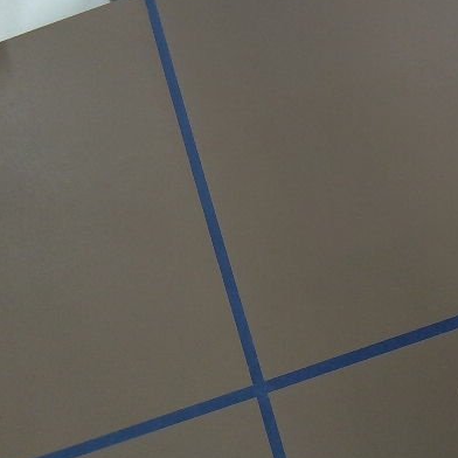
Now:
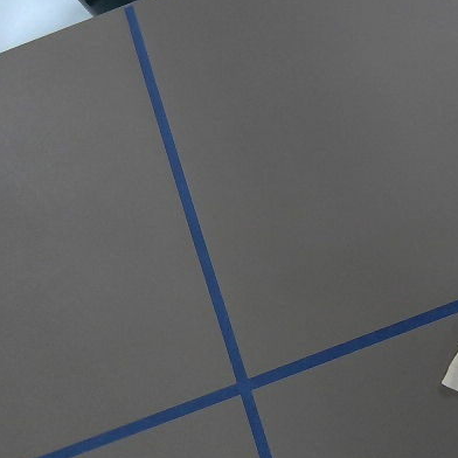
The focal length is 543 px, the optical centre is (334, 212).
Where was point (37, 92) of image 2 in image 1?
[53, 79]
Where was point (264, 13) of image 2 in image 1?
[289, 3]
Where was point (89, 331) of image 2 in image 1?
[102, 327]
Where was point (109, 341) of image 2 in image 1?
[122, 338]
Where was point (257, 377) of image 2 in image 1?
[274, 380]
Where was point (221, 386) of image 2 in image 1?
[237, 387]
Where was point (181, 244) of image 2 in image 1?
[198, 241]
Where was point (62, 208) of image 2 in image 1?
[76, 199]
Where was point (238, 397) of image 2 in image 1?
[254, 400]
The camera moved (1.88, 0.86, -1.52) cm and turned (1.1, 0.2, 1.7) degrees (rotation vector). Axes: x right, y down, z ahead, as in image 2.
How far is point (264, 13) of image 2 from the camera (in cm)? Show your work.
In image 1: (289, 3)
Lens distortion: small
With the camera's turn undone = (289, 3) rotated by (-1.1, -0.2, -1.7) degrees = (281, 16)
Shift in x = 281 - 264 = 17 px
Pixels from centre = 281 - 334 = -53 px
Depth = (focal length · move right - pixels from centre · move ahead) / shift = (543 · 1.88 - (-53) · (-1.52)) / 17 = (1020.84 - 80.56) / 17 = 940.28 / 17 = 55.3 cm
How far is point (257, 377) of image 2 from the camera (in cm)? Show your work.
In image 1: (274, 380)
Lens distortion: small
With the camera's turn undone = (274, 380) rotated by (-1.1, -0.2, -1.7) degrees = (277, 393)
Shift in x = 277 - 257 = 20 px
Pixels from centre = 277 - 334 = -57 px
Depth = (focal length · move right - pixels from centre · move ahead) / shift = (543 · 1.88 - (-57) · (-1.52)) / 20 = (1020.84 - 86.64) / 20 = 934.2 / 20 = 46.7 cm
